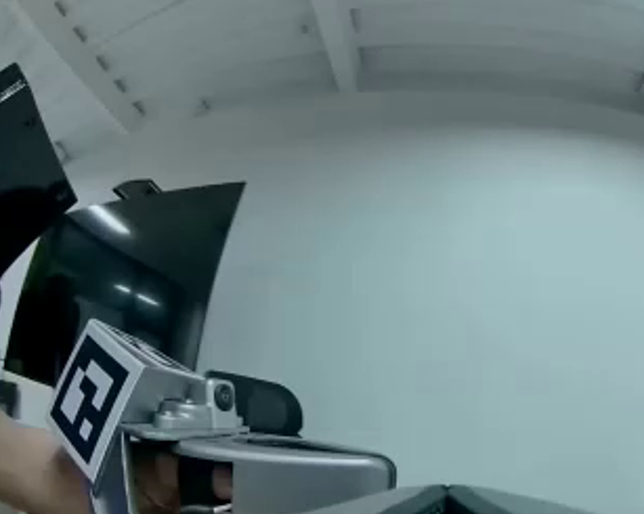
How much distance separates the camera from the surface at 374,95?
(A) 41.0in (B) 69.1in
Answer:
(B)
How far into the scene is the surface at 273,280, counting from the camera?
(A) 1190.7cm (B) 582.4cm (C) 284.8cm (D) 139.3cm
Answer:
(D)
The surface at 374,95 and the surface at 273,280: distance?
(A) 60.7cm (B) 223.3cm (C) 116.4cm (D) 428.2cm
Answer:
(C)
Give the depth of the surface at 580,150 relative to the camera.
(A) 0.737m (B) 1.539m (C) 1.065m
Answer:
(C)
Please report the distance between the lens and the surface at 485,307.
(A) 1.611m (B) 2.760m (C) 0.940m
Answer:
(C)
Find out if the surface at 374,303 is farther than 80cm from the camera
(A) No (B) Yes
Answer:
(B)
